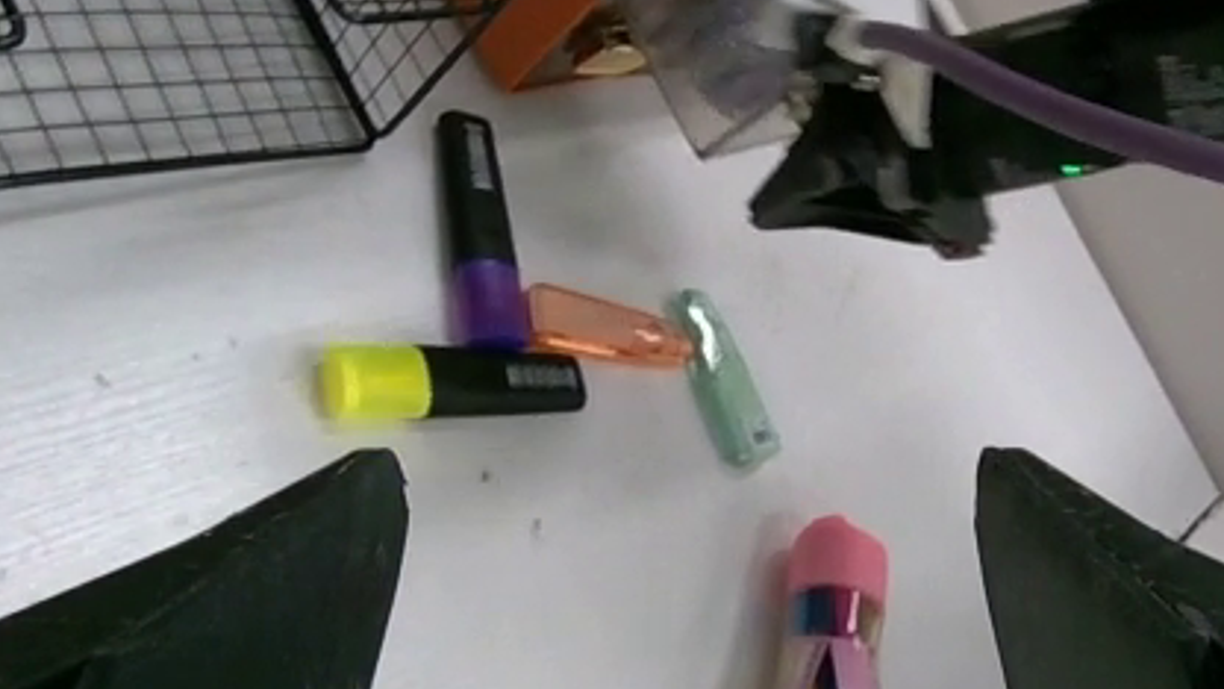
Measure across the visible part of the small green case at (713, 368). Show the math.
Real size ≈ 8.5 cm
Edge pixels: (679, 292), (757, 463)
Size in the image = √((757 - 679)² + (463 - 292)²) = 188 px
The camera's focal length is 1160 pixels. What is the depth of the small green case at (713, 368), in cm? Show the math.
Distance from the camera = focal length × real size / size in the image = 1160 × 8.5 / 188 = 52.4 cm
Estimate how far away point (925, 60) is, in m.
0.31
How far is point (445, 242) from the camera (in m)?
0.45
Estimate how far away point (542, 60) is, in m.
0.49
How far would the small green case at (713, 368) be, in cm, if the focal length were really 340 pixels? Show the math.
Distance from the camera = focal length × real size / size in the image = 340 × 8.5 / 188 = 15.4 cm
